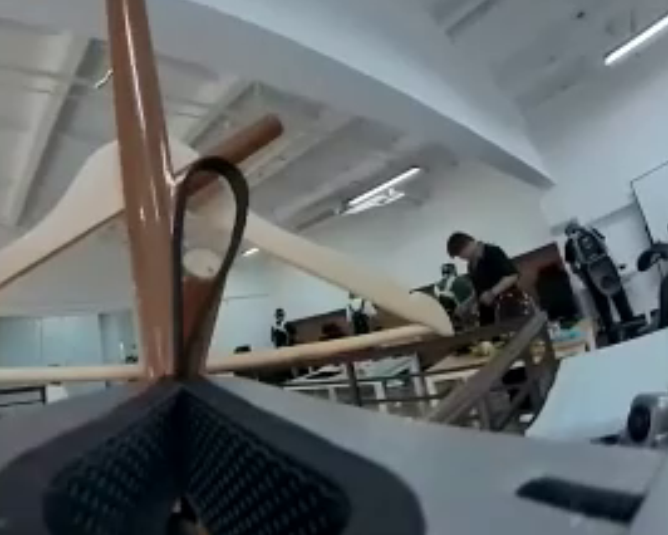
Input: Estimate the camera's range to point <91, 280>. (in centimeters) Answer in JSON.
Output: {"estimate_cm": 509.1}
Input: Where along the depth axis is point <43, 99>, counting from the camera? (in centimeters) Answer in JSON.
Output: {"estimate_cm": 249.1}
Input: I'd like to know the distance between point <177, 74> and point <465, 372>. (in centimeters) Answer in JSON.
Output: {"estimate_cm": 340.2}
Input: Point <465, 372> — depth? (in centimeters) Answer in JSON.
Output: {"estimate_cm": 323.2}
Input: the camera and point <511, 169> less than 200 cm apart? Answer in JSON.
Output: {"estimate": false}
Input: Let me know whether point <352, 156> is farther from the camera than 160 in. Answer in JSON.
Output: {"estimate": true}
